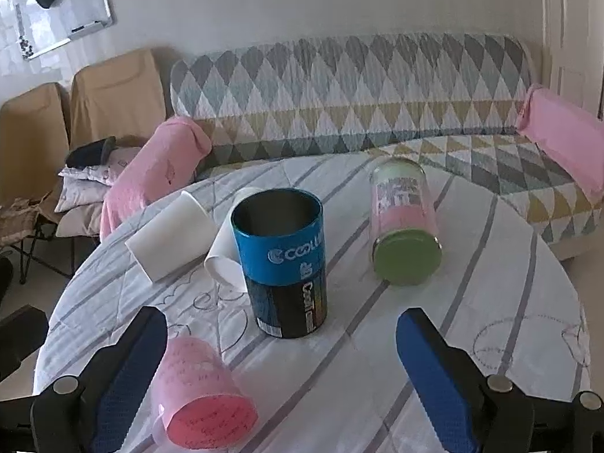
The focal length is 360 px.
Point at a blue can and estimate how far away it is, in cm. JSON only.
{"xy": [291, 300], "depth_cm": 26.1}
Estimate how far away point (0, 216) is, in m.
1.38
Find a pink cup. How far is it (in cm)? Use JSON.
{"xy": [197, 402], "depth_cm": 18.6}
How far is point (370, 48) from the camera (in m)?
1.28
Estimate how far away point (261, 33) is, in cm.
137.9
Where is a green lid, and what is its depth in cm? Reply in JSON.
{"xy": [407, 256], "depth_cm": 29.6}
